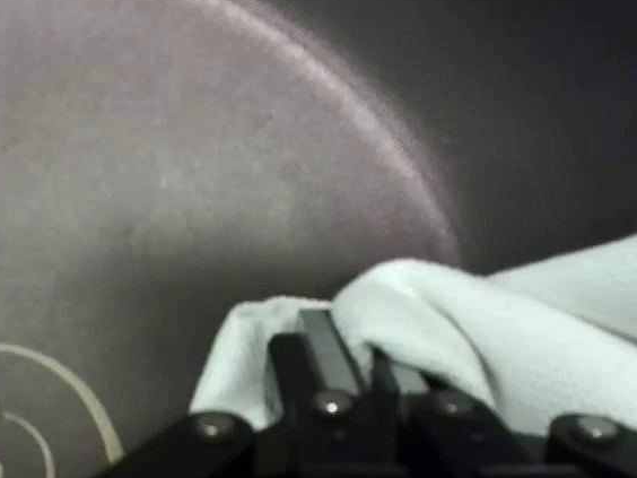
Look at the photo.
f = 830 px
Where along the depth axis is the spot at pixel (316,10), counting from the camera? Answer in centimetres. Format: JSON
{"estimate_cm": 19.7}
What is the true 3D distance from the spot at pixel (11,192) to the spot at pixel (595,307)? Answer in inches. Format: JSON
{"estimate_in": 5.0}
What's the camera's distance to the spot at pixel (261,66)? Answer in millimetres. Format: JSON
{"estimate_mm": 200}
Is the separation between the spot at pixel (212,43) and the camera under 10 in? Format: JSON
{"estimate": true}
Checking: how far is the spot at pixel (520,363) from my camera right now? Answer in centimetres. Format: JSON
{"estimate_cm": 16.2}
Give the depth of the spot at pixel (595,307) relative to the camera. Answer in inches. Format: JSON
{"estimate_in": 6.5}
